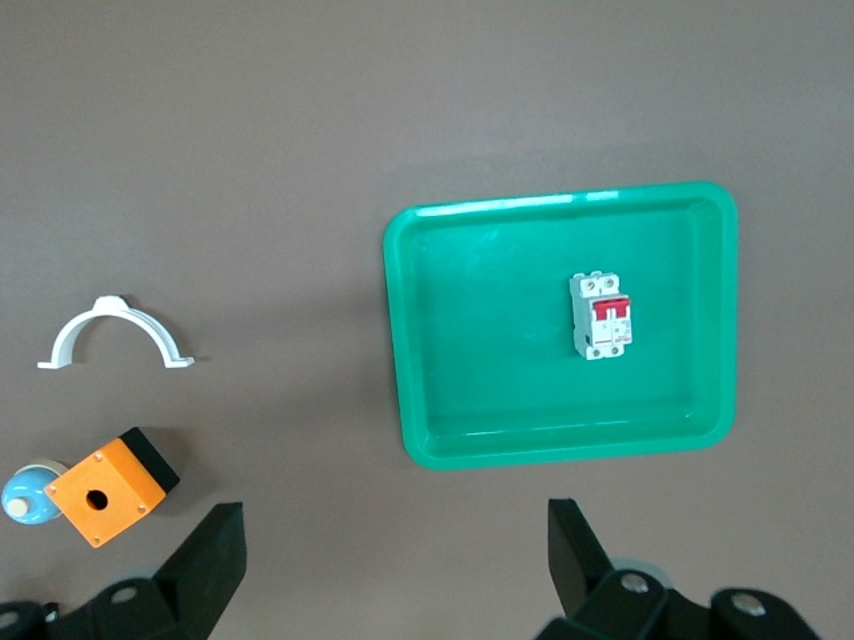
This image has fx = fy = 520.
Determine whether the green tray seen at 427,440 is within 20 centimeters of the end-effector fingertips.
No.
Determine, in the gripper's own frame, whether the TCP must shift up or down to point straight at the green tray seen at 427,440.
Down.
